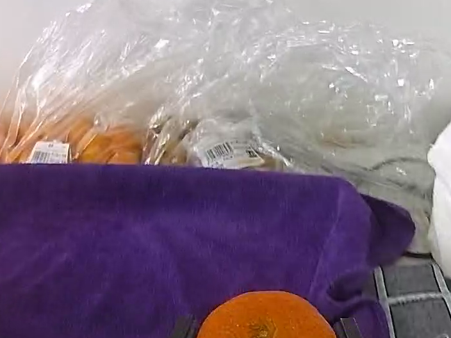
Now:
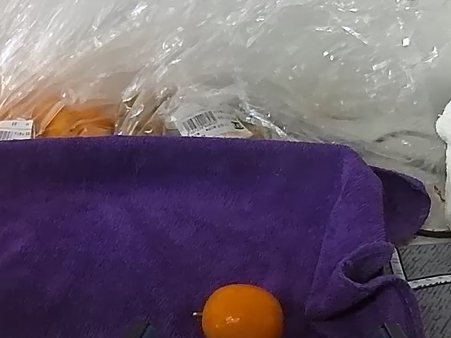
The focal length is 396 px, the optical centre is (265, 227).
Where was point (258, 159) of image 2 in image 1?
[267, 188]
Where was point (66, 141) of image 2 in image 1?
[101, 167]
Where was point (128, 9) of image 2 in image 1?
[152, 43]
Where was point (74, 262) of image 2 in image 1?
[113, 275]
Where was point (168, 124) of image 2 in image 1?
[191, 154]
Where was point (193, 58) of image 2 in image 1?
[212, 92]
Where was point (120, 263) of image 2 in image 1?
[152, 277]
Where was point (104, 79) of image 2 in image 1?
[131, 107]
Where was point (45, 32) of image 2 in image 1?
[77, 61]
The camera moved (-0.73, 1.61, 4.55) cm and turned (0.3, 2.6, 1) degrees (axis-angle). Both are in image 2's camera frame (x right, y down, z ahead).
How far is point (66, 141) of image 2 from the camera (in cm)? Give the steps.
Match in image 1: (101, 167)
Lens distortion: too large to triangulate
Depth by eye ~ 24.7 cm
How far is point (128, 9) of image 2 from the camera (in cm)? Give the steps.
Match in image 1: (152, 43)
Lens distortion: too large to triangulate
Depth by eye ~ 29.4 cm
